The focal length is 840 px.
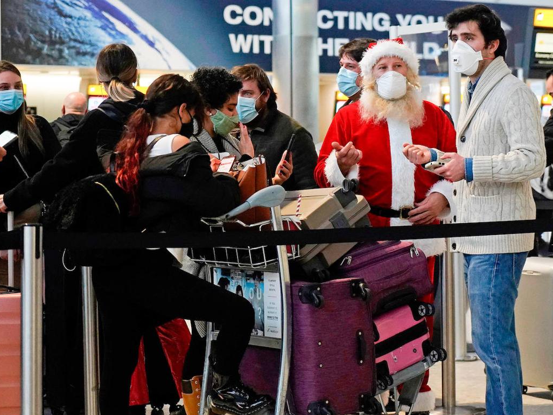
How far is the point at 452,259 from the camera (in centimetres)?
407

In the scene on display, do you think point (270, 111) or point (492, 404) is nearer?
point (492, 404)

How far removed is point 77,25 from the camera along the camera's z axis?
31.0 feet

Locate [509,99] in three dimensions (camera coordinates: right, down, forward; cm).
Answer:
(83, -38, 301)

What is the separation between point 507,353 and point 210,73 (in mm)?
1634

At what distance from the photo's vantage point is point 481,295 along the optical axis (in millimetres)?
3028

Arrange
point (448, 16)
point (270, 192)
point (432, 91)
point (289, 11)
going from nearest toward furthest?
point (270, 192) < point (448, 16) < point (289, 11) < point (432, 91)

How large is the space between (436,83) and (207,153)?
9.59 m

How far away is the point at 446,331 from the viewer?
13.0ft

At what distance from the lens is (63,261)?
336 centimetres

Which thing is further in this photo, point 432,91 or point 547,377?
point 432,91

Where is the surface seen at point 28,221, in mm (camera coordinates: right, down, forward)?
(-1105, 61, 3714)

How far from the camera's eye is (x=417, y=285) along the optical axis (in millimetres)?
3149

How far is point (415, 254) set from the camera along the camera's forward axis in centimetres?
315

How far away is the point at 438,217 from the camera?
3.43m

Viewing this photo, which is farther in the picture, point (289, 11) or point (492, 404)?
point (289, 11)

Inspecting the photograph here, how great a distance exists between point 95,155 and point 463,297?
9.12 ft

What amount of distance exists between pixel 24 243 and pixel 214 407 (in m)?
1.00

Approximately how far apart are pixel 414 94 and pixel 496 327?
41.0 inches

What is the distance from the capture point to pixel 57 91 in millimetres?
10077

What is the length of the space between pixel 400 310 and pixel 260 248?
0.65m

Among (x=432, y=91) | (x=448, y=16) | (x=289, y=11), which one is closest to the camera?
(x=448, y=16)

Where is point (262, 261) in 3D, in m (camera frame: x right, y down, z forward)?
(-0.05, 0.18, 2.85)
